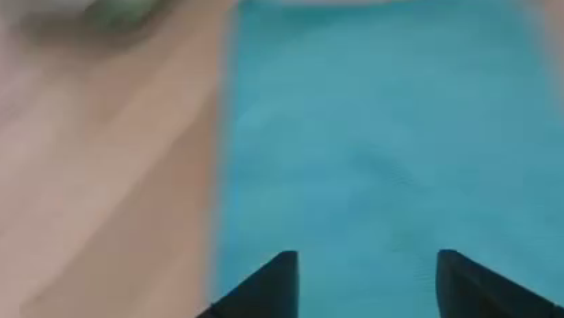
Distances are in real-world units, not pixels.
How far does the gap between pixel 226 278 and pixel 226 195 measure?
48 millimetres

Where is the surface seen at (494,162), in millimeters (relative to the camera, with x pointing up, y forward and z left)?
(-2, 227, -114)

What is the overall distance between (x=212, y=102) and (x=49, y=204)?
0.109 meters

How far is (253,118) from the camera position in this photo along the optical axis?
0.273 m

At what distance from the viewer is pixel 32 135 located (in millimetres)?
293

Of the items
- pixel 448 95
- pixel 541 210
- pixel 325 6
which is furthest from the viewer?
pixel 325 6

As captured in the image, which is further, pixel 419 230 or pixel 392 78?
pixel 392 78

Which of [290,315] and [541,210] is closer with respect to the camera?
[290,315]

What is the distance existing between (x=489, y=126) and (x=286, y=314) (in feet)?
0.663

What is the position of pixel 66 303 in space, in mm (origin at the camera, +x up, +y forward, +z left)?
(-70, 219, 103)

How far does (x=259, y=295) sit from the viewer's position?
0.078 m

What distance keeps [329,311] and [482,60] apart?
18.6 cm

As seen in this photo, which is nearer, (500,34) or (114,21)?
(500,34)

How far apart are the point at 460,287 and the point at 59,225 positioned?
22.5cm

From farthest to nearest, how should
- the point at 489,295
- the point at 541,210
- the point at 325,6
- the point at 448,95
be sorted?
the point at 325,6 > the point at 448,95 > the point at 541,210 > the point at 489,295

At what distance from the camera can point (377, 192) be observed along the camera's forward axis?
0.228 meters

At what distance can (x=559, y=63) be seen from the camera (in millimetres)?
263

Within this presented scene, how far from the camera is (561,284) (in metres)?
0.183

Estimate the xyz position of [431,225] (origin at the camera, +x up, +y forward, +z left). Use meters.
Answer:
(-0.033, 0.212, -0.074)

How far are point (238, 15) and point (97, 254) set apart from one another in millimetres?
194

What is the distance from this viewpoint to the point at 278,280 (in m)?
0.085

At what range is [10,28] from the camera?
1.202 feet

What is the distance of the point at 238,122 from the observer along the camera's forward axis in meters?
0.272
